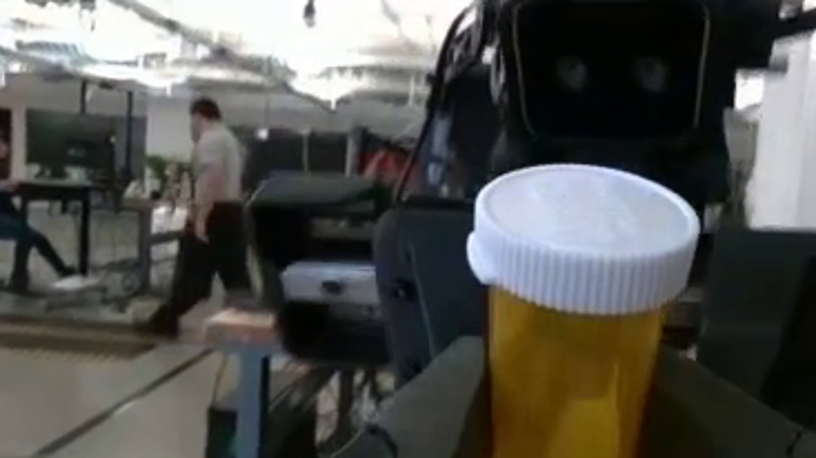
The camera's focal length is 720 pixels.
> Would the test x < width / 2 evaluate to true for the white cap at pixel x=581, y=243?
no
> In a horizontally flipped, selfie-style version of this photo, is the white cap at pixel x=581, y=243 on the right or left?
left
